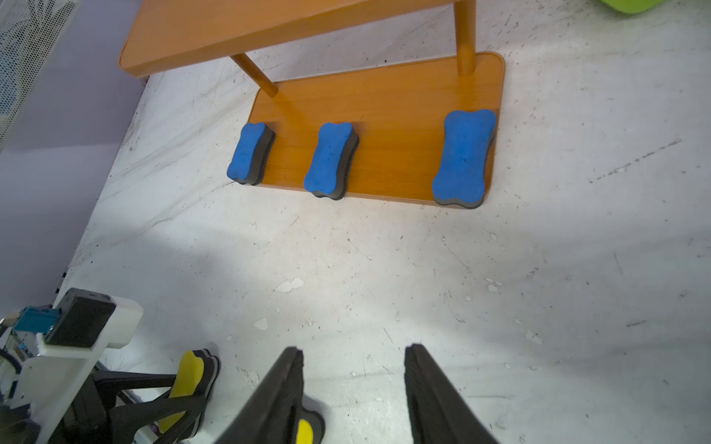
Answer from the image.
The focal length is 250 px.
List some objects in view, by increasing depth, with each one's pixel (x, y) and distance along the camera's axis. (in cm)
1. blue sponge eraser: [459, 180]; 18.6 cm
2. blue sponge eraser: [327, 175]; 23.8 cm
3. blue sponge eraser: [247, 166]; 28.8 cm

